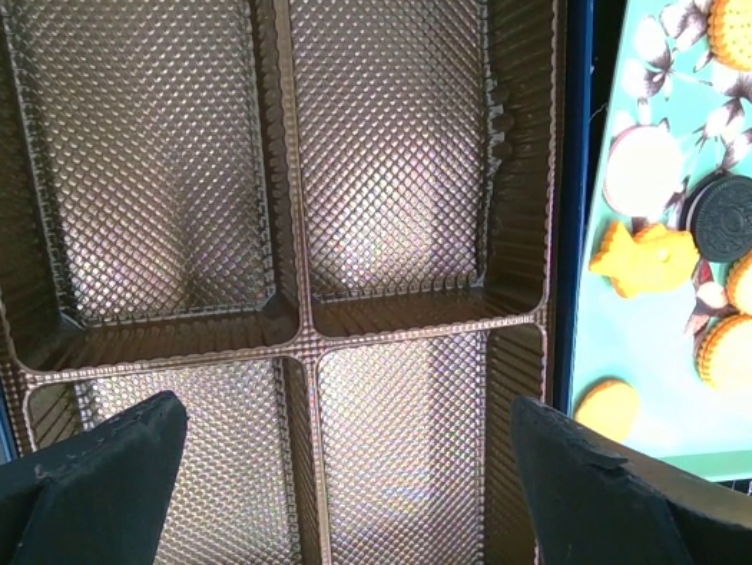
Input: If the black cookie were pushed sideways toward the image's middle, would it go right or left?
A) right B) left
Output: B)
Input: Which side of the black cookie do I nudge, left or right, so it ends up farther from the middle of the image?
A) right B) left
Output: B)
